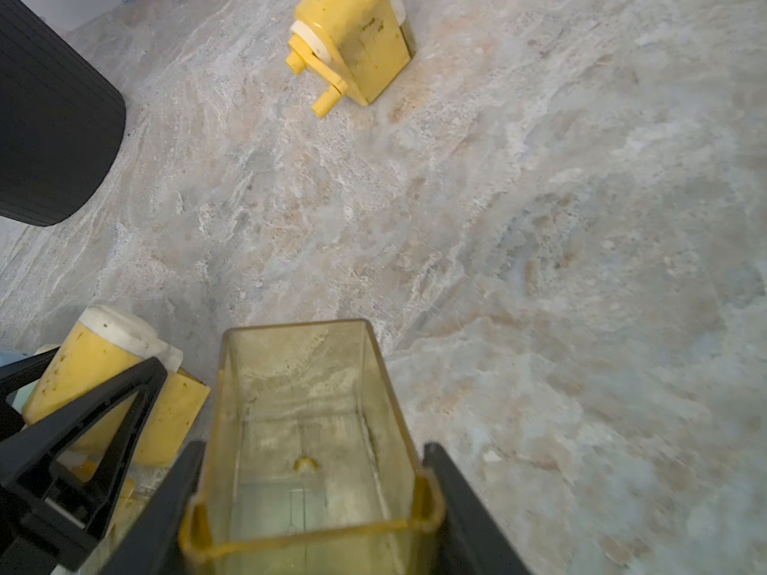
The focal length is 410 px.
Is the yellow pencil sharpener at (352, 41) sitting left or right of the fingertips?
Right
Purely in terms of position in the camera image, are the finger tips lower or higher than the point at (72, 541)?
Higher
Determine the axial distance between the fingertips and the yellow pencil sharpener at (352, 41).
Roughly 24.1cm
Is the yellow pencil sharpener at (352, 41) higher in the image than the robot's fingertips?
Yes
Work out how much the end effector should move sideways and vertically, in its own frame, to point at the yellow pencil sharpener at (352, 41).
Right: 1.6cm; up: 7.0cm
